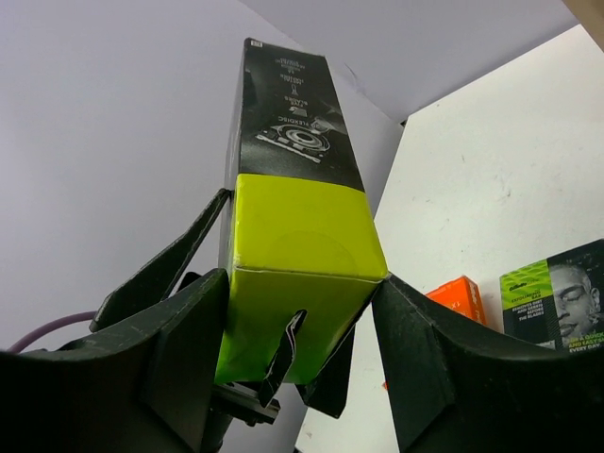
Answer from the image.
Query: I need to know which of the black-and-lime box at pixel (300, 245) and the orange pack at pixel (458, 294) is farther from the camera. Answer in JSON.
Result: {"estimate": "orange pack"}
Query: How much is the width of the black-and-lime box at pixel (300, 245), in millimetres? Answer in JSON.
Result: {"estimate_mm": 51}
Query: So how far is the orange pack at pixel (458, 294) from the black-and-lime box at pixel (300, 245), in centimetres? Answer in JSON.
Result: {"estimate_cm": 35.6}
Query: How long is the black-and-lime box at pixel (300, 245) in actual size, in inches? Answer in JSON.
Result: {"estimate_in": 7.1}
